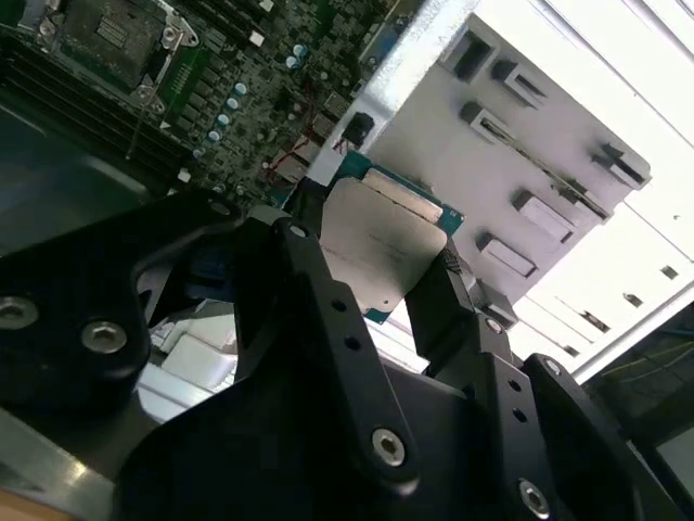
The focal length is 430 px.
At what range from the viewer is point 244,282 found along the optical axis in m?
0.108

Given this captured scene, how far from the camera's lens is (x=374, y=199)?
13.8cm

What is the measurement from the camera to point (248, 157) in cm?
33.8

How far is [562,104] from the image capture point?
1.072 ft

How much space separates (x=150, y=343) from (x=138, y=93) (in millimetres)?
302

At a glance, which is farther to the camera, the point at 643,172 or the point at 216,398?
the point at 643,172

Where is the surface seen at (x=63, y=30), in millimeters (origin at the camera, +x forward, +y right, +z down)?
(292, -194, -155)

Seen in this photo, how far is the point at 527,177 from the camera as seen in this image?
35.5cm

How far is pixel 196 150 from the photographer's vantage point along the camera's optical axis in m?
0.327

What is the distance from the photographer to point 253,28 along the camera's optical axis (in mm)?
290

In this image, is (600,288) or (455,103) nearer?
(455,103)

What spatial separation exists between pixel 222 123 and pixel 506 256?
0.260m

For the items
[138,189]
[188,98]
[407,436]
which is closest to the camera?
[407,436]

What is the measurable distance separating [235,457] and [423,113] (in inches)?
12.35

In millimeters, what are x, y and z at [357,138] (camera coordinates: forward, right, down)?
(180, 5, -50)

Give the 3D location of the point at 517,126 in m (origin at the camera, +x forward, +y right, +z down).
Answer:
(0.335, 0.135, -0.103)

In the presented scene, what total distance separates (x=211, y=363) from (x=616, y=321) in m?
0.399

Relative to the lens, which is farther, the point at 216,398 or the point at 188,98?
the point at 188,98

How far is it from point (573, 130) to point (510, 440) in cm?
32.7

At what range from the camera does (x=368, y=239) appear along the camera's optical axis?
145mm

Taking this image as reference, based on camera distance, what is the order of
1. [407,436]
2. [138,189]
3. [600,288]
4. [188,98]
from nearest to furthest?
[407,436] < [188,98] < [138,189] < [600,288]

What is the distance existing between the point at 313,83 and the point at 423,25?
0.163m

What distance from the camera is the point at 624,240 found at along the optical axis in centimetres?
38.9
